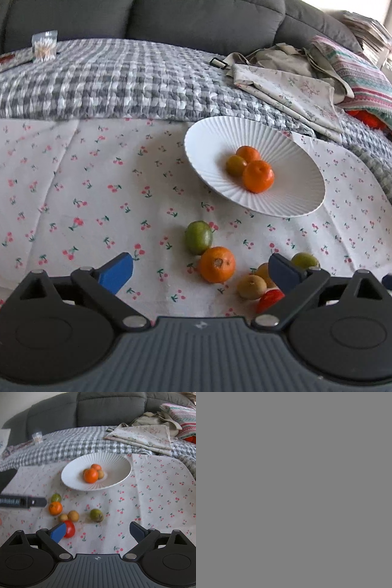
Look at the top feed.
### Between the cherry-print cloth near (52, 195) and the grey checked blanket near (112, 81), what's the distance? No need to be exact.
Best guess: 9 in.

### what's the real distance the surface at (285, 224) to the striped pillow near (366, 75)
No need to be exact.
That's roughly 27 in.

### How far is the white ribbed plate near (294, 151) to the surface at (88, 225)? No need to be exact.
The distance is about 13 in.

### Tell me the distance between the surface at (126, 189) and the surface at (52, 217). No need to be exact.
4 in

### between the cherry-print cloth near (52, 195) and the white ribbed plate near (294, 151) which is further from camera
The white ribbed plate is further away.

